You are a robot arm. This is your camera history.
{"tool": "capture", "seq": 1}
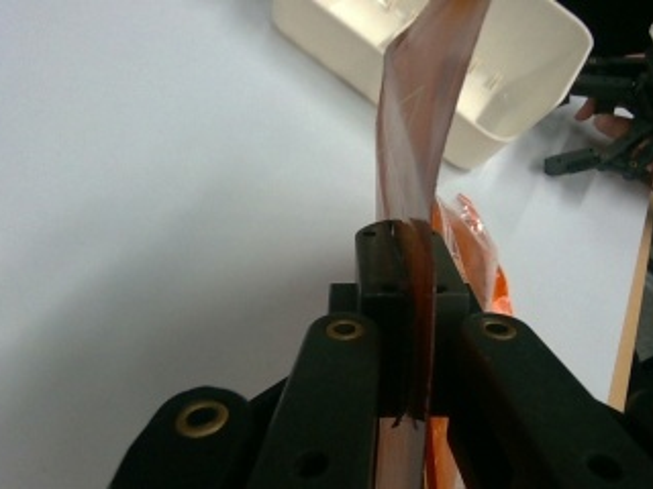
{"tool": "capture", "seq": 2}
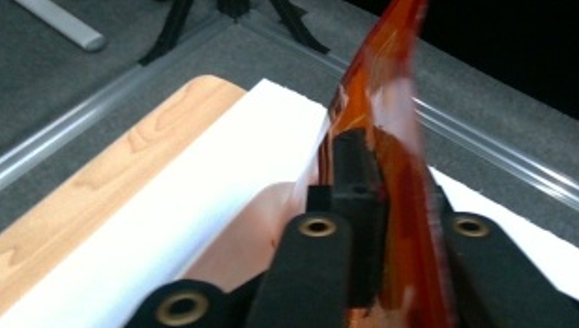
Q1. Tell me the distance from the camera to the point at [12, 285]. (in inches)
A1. around 12.4 in

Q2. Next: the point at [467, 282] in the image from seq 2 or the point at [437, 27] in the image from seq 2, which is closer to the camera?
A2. the point at [467, 282] in the image from seq 2

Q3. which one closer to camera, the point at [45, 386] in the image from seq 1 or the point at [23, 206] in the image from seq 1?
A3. the point at [45, 386] in the image from seq 1

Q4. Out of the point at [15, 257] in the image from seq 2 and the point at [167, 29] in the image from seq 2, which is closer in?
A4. the point at [15, 257] in the image from seq 2

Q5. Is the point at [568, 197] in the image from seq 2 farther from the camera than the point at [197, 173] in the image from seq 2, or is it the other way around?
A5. the point at [568, 197] in the image from seq 2

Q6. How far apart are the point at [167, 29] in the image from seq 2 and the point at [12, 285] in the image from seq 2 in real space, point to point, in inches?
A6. around 43.6 in

